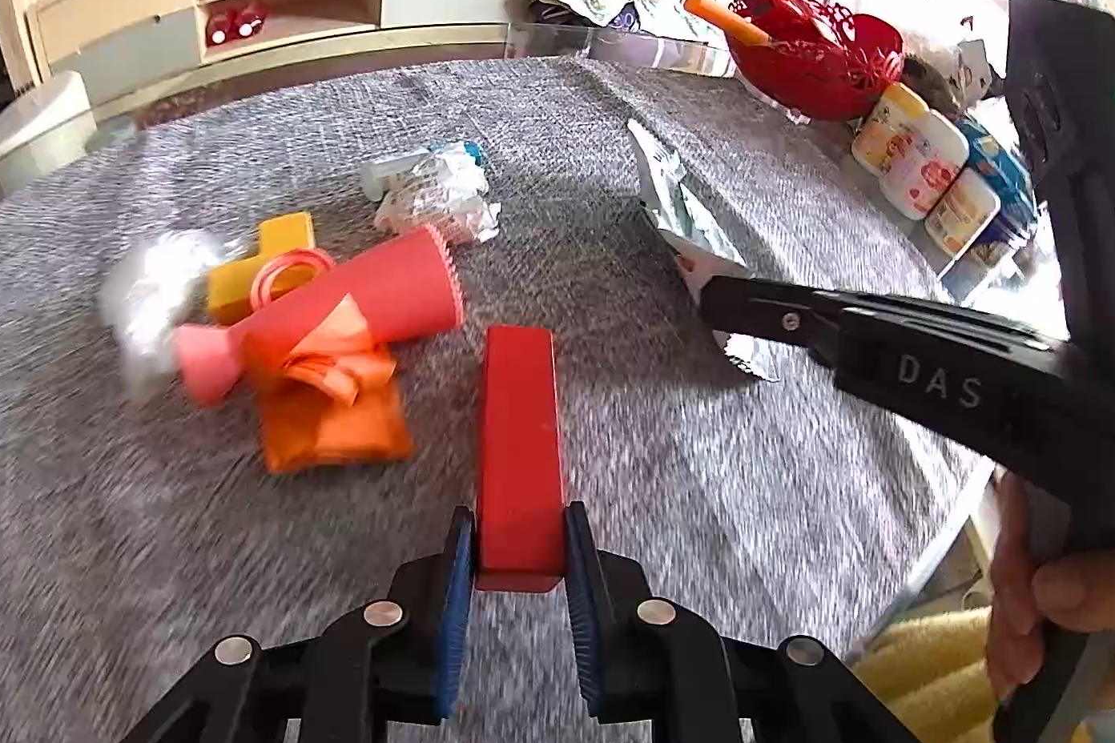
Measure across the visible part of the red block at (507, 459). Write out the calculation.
True size ~ 2.1 cm
Opposite edges: (476, 459), (561, 459)
Size in pixels = 561 - 476 = 85 px
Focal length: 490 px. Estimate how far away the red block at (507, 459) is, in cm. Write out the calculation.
Depth = focal length * true size / size in pixels = 490 * 2.1 / 85 = 12.1 cm
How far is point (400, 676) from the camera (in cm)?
6.7
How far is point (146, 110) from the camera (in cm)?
86.4
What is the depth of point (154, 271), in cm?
12.7
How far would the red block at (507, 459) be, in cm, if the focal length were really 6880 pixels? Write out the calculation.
Depth = focal length * true size / size in pixels = 6880 * 2.1 / 85 = 170.0 cm
